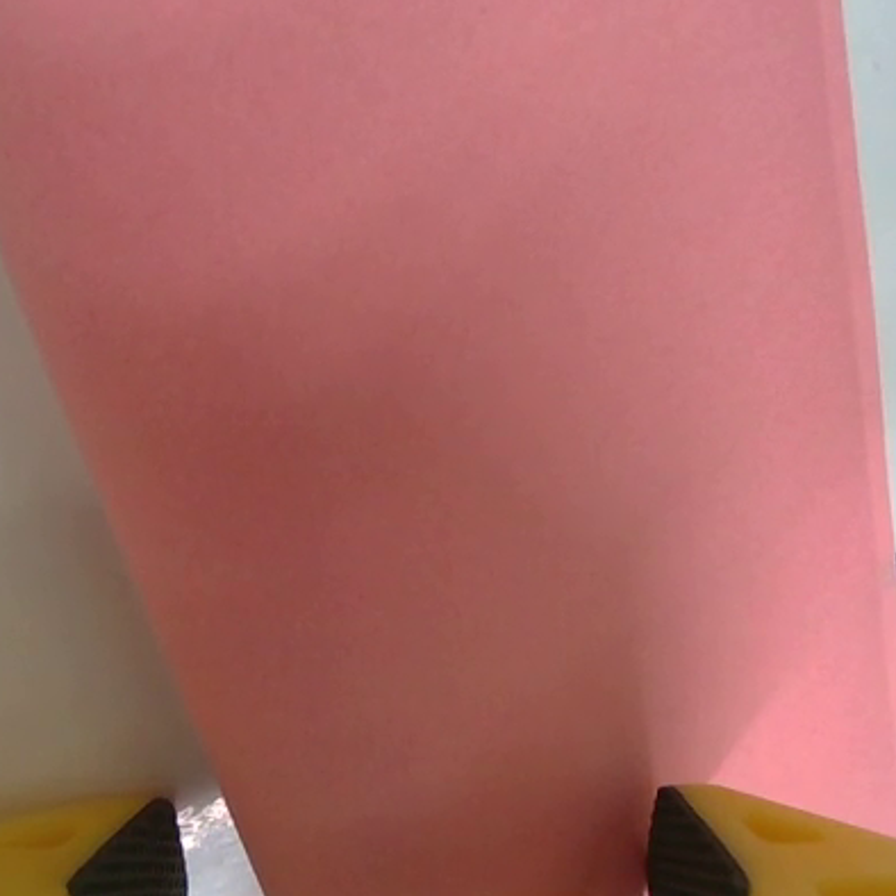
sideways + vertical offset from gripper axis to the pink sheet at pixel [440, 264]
0.2 cm right, 5.4 cm up.
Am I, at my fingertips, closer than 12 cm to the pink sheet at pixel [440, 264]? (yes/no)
Yes.
